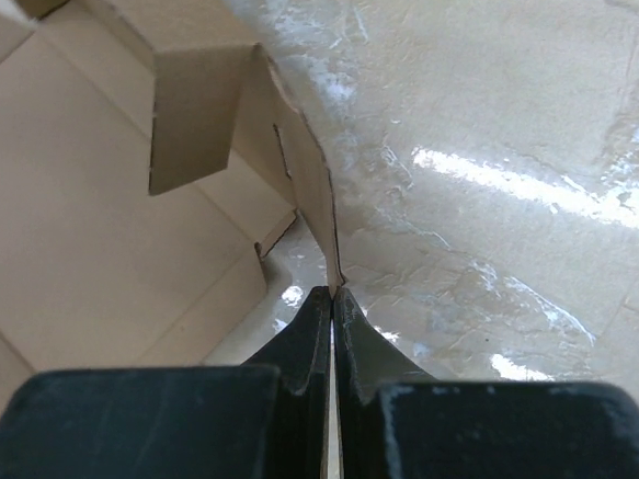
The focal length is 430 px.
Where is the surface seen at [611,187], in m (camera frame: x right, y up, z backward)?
(0.139, 0.025, -0.199)

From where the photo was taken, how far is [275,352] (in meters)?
0.089

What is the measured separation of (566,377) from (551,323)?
0.202 metres

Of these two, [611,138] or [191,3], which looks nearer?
[191,3]

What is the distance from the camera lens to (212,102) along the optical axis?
11.5 centimetres

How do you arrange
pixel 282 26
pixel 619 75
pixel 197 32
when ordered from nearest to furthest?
pixel 197 32 → pixel 619 75 → pixel 282 26

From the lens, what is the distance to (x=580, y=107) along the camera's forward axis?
0.201 metres

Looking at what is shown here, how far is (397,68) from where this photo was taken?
0.727ft

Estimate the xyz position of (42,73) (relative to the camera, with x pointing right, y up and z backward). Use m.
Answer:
(-0.175, 0.105, -0.278)

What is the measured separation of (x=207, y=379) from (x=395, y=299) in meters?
0.200

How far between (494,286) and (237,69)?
0.541 ft

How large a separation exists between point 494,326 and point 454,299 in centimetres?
2.4

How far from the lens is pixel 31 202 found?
0.268 meters

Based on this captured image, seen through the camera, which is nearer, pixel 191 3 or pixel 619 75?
pixel 191 3

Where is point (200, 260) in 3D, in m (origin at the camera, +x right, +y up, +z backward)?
(-0.068, -0.012, -0.248)

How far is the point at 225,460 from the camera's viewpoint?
0.030 meters

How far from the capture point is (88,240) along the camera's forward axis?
26.0 centimetres

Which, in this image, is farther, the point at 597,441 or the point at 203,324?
the point at 203,324

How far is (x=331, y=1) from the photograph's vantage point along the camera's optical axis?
0.751 ft

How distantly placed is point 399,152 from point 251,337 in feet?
0.432

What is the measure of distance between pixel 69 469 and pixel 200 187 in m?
0.232

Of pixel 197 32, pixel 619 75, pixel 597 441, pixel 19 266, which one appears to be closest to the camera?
pixel 597 441

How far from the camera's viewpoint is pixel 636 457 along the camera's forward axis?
2.9 cm
